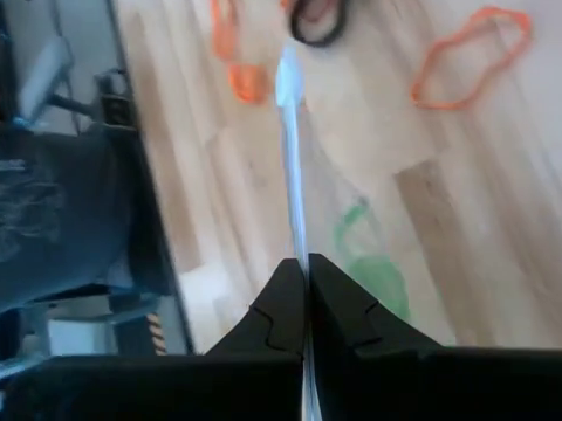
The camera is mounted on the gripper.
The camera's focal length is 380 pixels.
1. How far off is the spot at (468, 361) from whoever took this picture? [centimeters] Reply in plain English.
It's about 3.5 centimetres away.
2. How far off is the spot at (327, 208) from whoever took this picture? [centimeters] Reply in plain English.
It's about 29.7 centimetres away.
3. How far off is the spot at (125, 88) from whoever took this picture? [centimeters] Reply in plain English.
It's about 47.3 centimetres away.
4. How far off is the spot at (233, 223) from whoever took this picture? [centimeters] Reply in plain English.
It's about 36.5 centimetres away.
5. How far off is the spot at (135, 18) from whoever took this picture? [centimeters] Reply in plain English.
It's about 46.5 centimetres away.
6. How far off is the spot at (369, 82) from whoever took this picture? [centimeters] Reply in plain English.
It's about 27.1 centimetres away.
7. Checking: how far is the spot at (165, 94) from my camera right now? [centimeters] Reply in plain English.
I'd estimate 42.9 centimetres.
